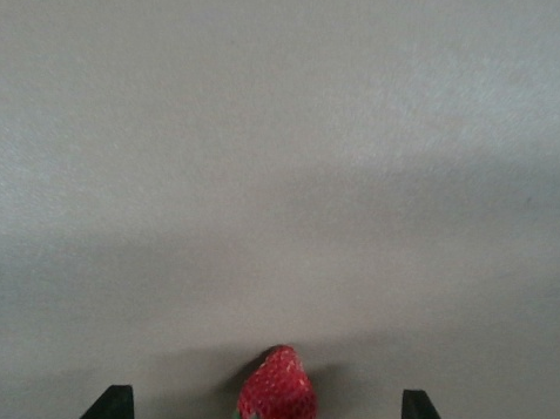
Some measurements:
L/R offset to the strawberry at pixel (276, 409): right 0.3 centimetres
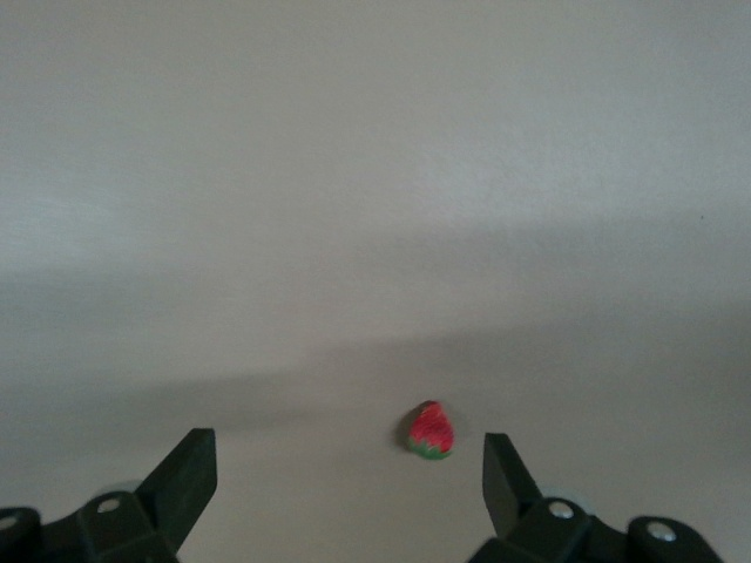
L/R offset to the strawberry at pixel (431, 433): right 4.4 centimetres
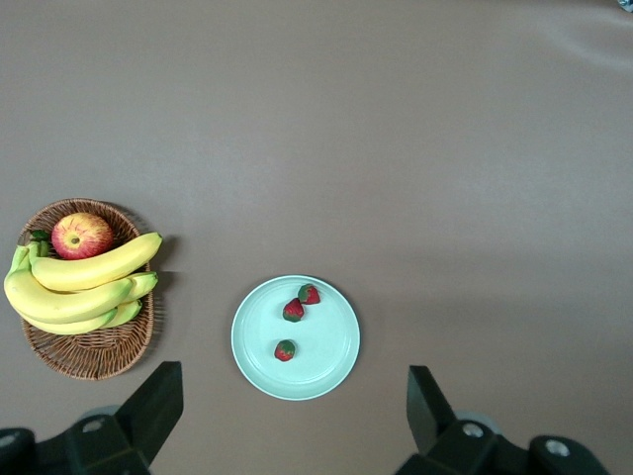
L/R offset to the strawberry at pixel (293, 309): left 3.0 centimetres
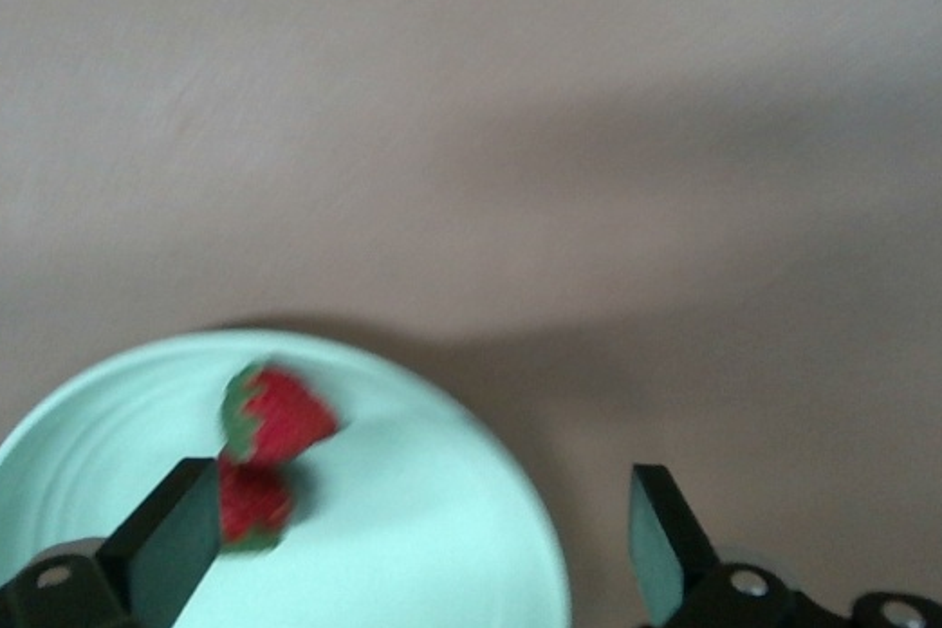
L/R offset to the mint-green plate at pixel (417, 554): left 0.8 centimetres
